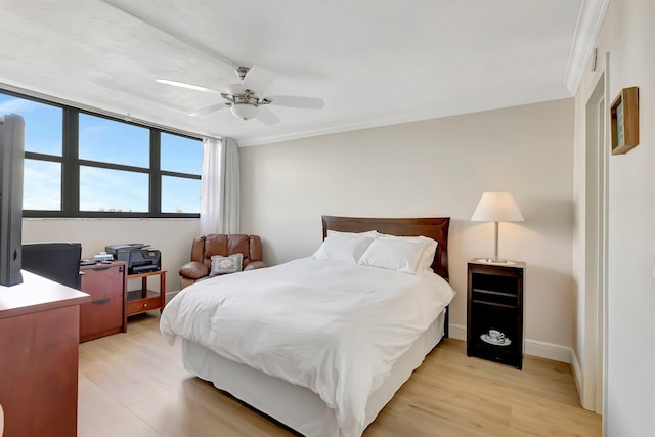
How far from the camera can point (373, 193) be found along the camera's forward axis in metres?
3.87

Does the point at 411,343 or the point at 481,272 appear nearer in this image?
the point at 411,343

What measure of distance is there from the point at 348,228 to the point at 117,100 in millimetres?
3002

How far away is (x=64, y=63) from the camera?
8.24 ft

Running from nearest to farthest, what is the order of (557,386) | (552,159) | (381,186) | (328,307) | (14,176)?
1. (14,176)
2. (328,307)
3. (557,386)
4. (552,159)
5. (381,186)

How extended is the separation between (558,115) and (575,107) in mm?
134

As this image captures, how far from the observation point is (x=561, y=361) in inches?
110

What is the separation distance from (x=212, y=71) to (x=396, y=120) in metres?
2.12

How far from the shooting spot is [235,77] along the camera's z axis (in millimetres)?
2701

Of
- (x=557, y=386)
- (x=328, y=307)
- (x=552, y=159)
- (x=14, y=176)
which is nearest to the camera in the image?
(x=14, y=176)

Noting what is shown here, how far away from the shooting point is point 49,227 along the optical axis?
321 cm

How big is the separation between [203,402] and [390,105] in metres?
3.23

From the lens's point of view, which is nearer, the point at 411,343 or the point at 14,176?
the point at 14,176

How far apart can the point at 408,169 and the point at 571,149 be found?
1507 mm

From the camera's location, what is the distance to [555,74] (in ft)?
8.45

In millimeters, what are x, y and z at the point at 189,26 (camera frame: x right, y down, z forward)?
(-898, -1256, 1990)

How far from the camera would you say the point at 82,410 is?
2002 millimetres

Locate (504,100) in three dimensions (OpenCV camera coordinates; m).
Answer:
(1.77, -1.18, 3.05)

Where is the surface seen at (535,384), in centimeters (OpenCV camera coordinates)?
(164, 131, 240)

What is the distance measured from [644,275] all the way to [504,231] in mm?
2044

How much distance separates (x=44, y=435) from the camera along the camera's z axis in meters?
1.12

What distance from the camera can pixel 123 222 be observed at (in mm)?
3812

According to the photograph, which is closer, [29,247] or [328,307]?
[328,307]
